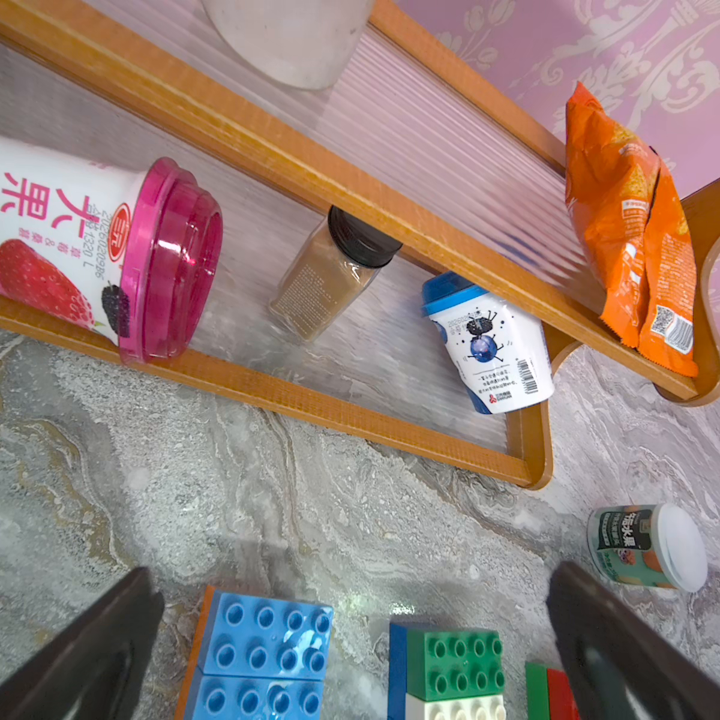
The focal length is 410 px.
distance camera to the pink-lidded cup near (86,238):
17.3 centimetres
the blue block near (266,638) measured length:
6.5 centimetres
